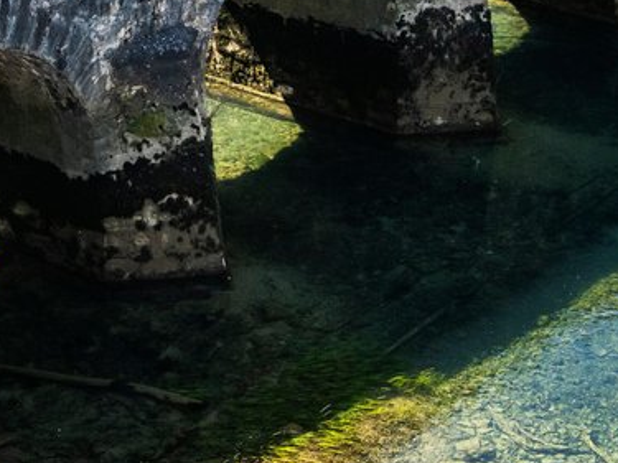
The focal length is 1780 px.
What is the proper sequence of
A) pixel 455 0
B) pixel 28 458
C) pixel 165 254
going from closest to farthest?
pixel 28 458 → pixel 165 254 → pixel 455 0

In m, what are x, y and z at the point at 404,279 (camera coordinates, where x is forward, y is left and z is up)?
(21.17, -1.13, -0.56)

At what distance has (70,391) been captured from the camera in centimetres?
1849

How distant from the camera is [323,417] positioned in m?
18.1

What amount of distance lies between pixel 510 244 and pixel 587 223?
127 cm

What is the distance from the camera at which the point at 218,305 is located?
20209 mm

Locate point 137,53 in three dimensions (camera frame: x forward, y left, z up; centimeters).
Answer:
(1940, 188, 195)

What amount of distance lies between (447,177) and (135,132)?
5.45m

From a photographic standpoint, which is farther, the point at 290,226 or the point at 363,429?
the point at 290,226

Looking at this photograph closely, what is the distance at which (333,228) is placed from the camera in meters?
22.2

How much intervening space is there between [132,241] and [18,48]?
318 centimetres

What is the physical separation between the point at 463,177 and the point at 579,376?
5.11m

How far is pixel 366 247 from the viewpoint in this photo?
21.8m

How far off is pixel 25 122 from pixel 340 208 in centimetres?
461

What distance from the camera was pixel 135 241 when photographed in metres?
20.2

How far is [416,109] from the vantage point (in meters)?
24.4

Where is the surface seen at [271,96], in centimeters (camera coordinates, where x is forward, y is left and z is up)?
(2569, 55, 196)

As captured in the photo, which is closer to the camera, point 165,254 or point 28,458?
point 28,458

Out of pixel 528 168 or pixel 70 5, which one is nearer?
pixel 70 5

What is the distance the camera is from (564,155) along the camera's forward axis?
2450 centimetres

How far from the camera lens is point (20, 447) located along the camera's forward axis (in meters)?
17.5

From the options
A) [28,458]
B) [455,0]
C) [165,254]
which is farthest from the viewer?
[455,0]

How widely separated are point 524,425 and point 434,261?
375 centimetres
